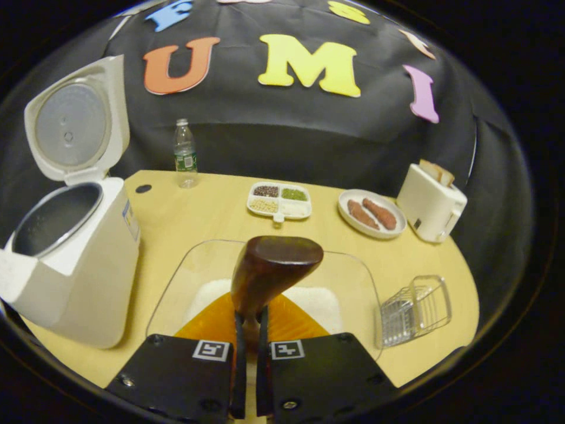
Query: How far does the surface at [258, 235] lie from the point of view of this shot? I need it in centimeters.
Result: The surface at [258, 235] is at a depth of 36.9 cm.
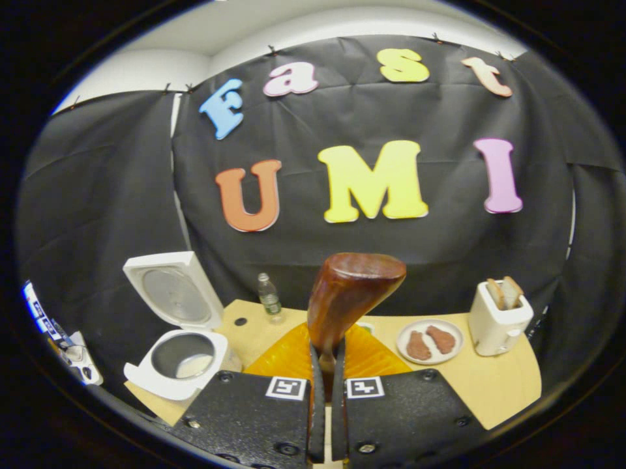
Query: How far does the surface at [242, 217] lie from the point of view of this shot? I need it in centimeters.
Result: The surface at [242, 217] is at a depth of 85.1 cm.
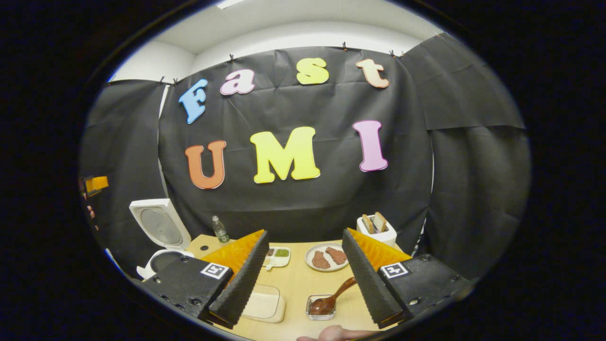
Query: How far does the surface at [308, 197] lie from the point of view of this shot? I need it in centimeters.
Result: The surface at [308, 197] is at a depth of 79.9 cm.
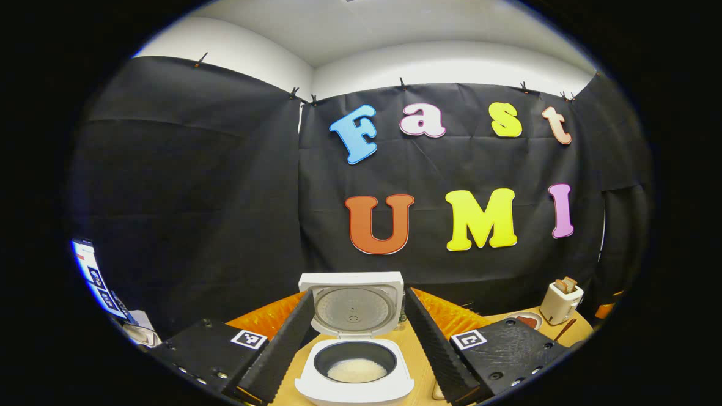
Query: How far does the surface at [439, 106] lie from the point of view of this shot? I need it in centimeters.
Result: The surface at [439, 106] is at a depth of 81.9 cm.
